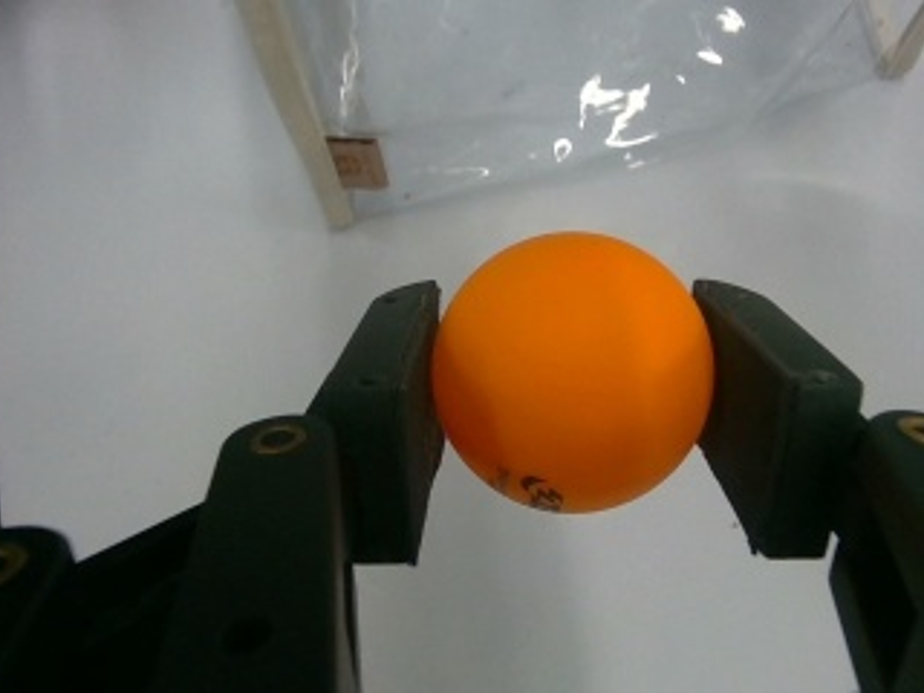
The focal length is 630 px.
The breadth of the orange ball is about 4.1 cm.
